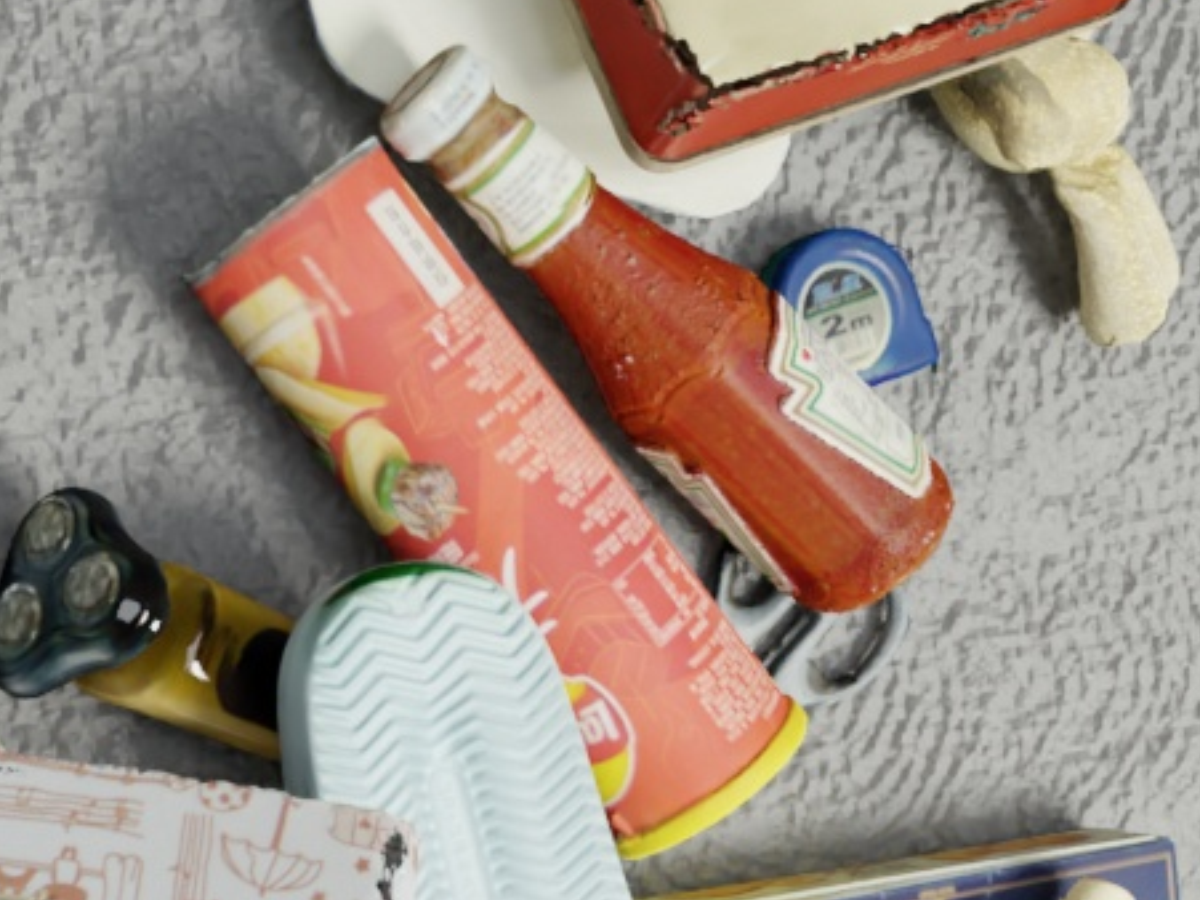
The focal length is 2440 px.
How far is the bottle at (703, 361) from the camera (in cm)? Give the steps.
Opposite edges: (410, 78), (910, 575)
True span across the view ~ 20.7 cm
Span in pixels = sqrt((910 - 410)**2 + (575 - 78)**2) = 705 px
Distance = focal length * true span / span in pixels = 2440 * 20.7 / 705 = 71.6 cm
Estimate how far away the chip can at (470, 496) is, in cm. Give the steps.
Opposite edges: (275, 209), (725, 819)
True span across the view ~ 22.0 cm
Span in pixels = sqrt((725 - 275)**2 + (819 - 209)**2) = 758 px
Distance = focal length * true span / span in pixels = 2440 * 22.0 / 758 = 70.8 cm
